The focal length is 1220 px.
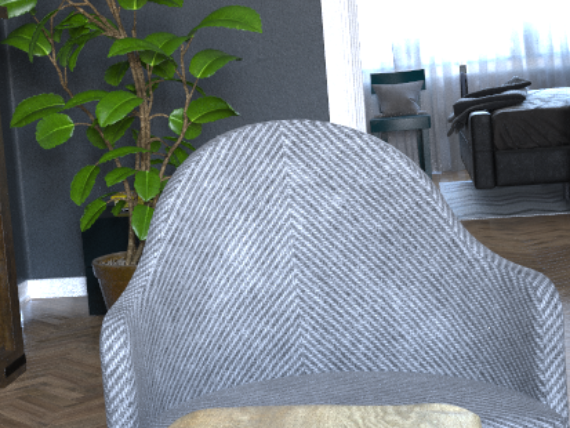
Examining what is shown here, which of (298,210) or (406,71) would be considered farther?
(406,71)

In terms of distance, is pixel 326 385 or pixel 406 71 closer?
pixel 326 385

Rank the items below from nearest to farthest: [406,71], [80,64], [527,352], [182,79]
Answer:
1. [527,352]
2. [182,79]
3. [80,64]
4. [406,71]

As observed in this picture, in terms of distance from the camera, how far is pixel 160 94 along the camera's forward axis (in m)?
5.12

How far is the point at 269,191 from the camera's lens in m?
1.98

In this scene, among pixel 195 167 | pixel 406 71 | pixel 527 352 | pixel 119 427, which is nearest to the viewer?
pixel 119 427

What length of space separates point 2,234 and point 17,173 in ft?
4.94

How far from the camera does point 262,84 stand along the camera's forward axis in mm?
5073

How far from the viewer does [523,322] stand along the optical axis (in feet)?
5.85

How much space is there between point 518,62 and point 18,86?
16.8ft

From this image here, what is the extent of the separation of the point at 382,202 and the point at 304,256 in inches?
6.0

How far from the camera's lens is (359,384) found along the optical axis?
1.86 metres

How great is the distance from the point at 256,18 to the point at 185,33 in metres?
1.37

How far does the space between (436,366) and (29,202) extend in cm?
356

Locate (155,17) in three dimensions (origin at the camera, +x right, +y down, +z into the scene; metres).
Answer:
(-0.54, -0.82, 5.08)

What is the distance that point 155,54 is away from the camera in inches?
158

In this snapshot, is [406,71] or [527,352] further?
[406,71]

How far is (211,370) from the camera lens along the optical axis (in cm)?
192

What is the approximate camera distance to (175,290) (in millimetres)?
1865

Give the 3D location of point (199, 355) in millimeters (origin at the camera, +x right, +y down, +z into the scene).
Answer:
(-133, 220, 1905)

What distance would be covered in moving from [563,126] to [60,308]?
10.3 feet

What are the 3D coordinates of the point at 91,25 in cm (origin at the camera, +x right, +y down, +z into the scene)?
(-65, -63, 406)

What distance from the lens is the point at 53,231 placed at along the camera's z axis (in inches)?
206
